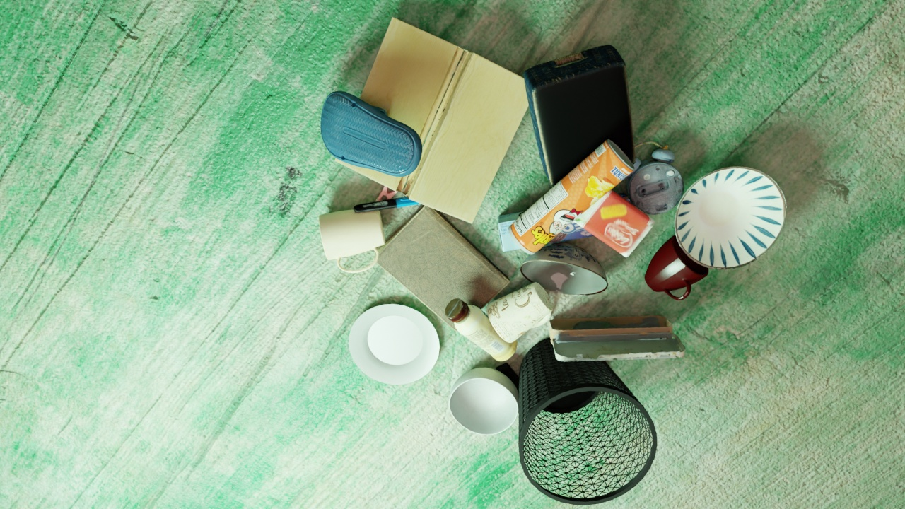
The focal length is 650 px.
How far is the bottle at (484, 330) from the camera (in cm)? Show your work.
Edges: (450, 301), (510, 358)
Real size ≈ 15.0 cm
Size in pixels = √((510 − 450)² + (358 − 301)²) = 83 px
Depth = focal length × real size / size in pixels = 650 × 15.0 / 83 = 117.5 cm
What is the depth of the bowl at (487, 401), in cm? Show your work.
Edges: (449, 401), (517, 401)
Real size ≈ 13.2 cm
Size in pixels = 517 − 449 = 68 px
Depth = focal length × real size / size in pixels = 650 × 13.2 / 68 = 126.2 cm
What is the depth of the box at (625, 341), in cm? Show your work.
Edges: (551, 342), (678, 337)
Real size ≈ 22.5 cm
Size in pixels = √((678 − 551)² + (342 − 337)²) = 127 px
Depth = focal length × real size / size in pixels = 650 × 22.5 / 127 = 115.2 cm
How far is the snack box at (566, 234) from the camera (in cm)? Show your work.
Edges: (497, 224), (628, 199)
Real size ≈ 23.0 cm
Size in pixels = √((628 − 497)² + (224 − 199)²) = 133 px
Depth = focal length × real size / size in pixels = 650 × 23.0 / 133 = 112.4 cm
